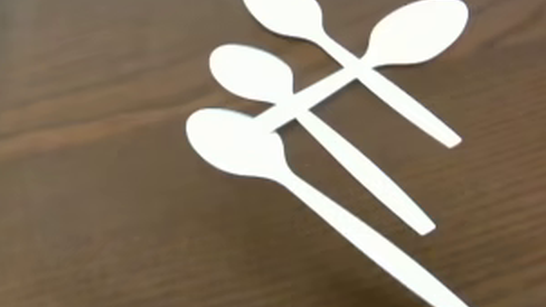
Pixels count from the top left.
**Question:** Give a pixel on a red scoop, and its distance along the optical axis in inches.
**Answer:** This image doesn't seem to have a red scoop in it.

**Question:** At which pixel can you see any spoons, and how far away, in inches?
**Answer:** [234, 145], 11.8 inches

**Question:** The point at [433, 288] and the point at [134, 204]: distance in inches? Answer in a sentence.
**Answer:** It comes to 5.4 inches.

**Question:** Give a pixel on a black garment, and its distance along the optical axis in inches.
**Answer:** This photo doesn't show any black garment.

